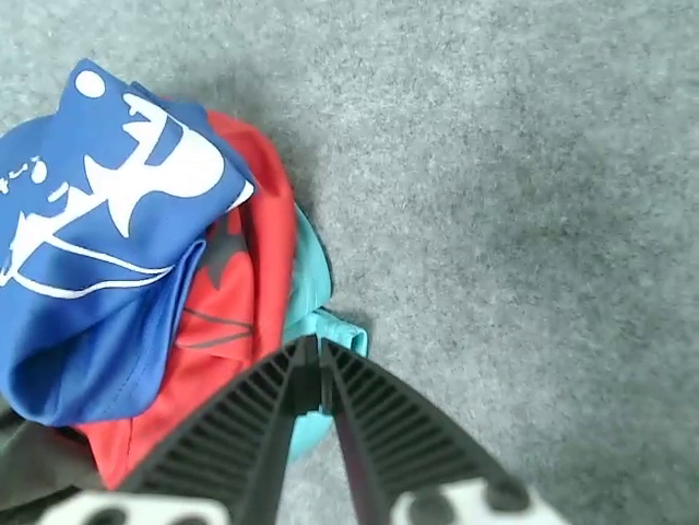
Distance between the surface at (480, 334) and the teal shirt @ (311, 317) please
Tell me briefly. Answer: Measured point to point, the surface at (480, 334) and the teal shirt @ (311, 317) are 9.4 cm apart.
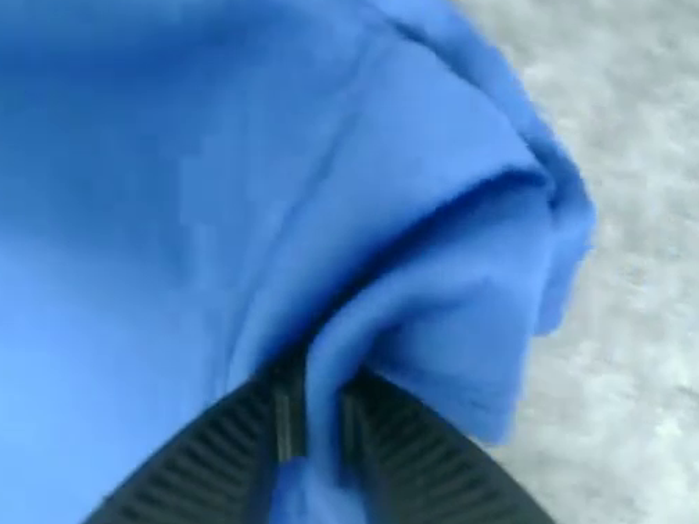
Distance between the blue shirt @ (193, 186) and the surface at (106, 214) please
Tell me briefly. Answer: Measured point to point, the blue shirt @ (193, 186) and the surface at (106, 214) are 1.9 cm apart.
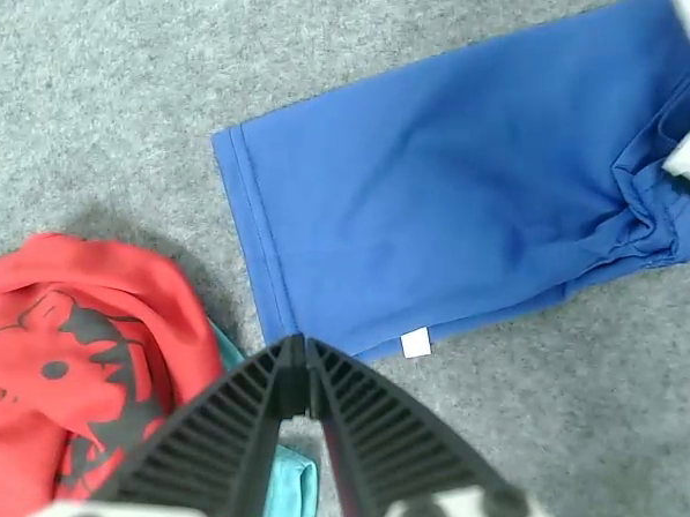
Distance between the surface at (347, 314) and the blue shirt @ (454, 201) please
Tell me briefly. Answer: Measured point to point, the surface at (347, 314) and the blue shirt @ (454, 201) are 8.4 cm apart.
